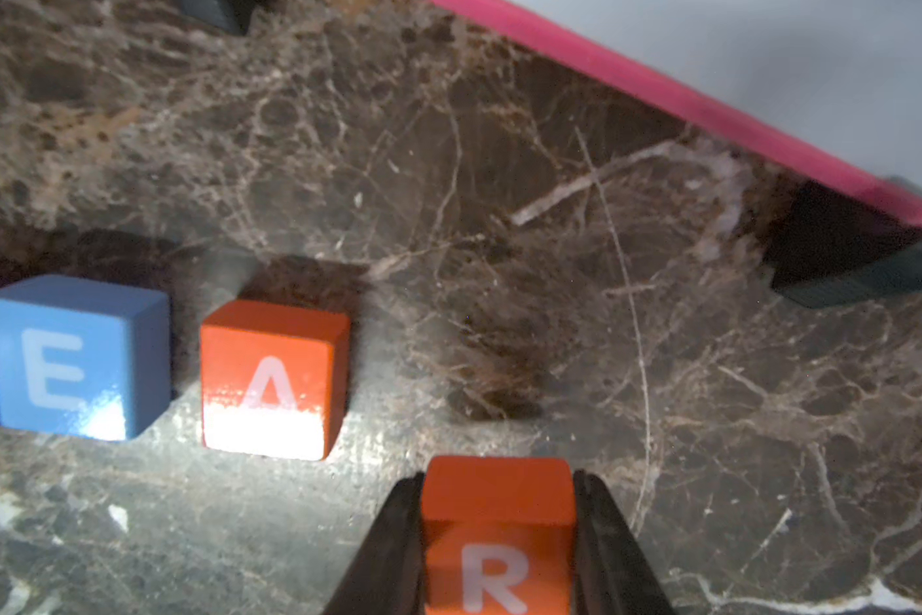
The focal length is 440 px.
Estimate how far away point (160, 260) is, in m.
0.108
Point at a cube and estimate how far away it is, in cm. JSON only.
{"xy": [498, 506], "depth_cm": 8.1}
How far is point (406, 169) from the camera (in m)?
0.105
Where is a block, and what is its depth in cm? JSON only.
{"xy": [79, 334], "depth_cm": 9.6}
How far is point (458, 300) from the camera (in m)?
0.113
